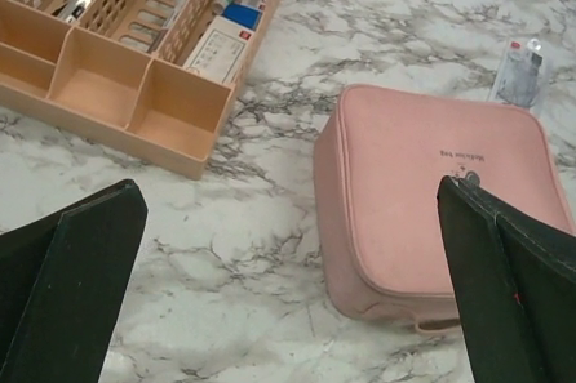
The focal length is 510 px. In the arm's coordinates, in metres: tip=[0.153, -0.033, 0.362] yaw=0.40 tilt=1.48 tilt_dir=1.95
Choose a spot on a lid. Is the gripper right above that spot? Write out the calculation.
Lid: at (406, 141)
Going straight down, the gripper lands at: (188, 373)
Gap right in the picture ≈ 0.179 m
Gap up in the picture ≈ 0.205 m
Picture right, in the arm's axes = (cos(yaw), sin(yaw)) = (cos(0.40), sin(0.40)) = (0.921, 0.389)
Picture up, in the arm's axes = (-sin(yaw), cos(yaw)) = (-0.389, 0.921)
Move = gap right × picture right + gap up × picture up = 0.179 × (0.921, 0.389) + 0.205 × (-0.389, 0.921) = (0.085, 0.258) m
New position = tip + move = (0.153, -0.033) + (0.085, 0.258) = (0.238, 0.225) m
Length of the move = √(0.085² + 0.258²) = 0.272 m
Lined up (within 0.02 m)? 0.272 ≥ 0.02, so no
